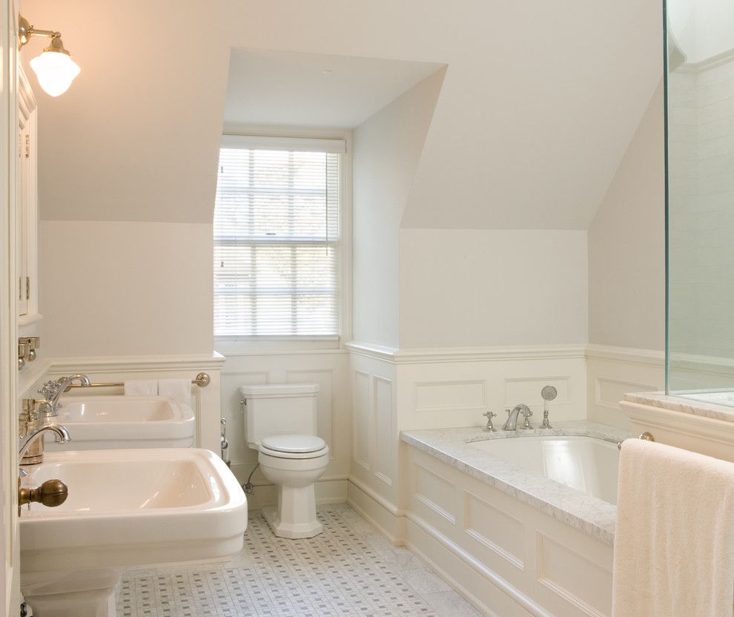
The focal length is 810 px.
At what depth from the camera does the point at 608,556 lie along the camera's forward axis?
2.41 metres

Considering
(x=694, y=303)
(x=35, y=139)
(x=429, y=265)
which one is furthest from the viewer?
(x=429, y=265)

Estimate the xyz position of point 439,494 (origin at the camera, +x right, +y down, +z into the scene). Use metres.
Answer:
(0.32, 0.83, 3.64)

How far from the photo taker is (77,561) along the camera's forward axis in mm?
1503

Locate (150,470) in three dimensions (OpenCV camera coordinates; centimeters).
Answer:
(-52, 39, 196)

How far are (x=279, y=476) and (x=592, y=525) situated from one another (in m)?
2.03

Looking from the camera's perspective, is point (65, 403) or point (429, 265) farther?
point (429, 265)

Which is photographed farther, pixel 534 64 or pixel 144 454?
pixel 534 64

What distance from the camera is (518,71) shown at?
11.1 ft

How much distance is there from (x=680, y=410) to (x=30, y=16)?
8.14 feet

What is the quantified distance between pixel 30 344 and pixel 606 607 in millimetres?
1947

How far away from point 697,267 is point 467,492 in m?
1.63

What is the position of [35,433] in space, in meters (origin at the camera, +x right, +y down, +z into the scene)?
(-0.74, 0.28, 1.82)

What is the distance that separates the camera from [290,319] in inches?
185

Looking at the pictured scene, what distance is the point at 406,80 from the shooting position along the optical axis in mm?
3590

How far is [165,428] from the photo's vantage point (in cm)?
283

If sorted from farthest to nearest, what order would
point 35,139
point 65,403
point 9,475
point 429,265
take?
1. point 429,265
2. point 65,403
3. point 35,139
4. point 9,475

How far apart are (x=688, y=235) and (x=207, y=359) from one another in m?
2.48

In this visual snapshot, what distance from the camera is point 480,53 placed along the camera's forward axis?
327cm

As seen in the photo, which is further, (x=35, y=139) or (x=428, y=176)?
(x=428, y=176)

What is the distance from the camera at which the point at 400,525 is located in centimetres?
400

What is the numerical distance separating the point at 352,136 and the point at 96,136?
1732mm

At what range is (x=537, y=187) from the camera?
3971mm
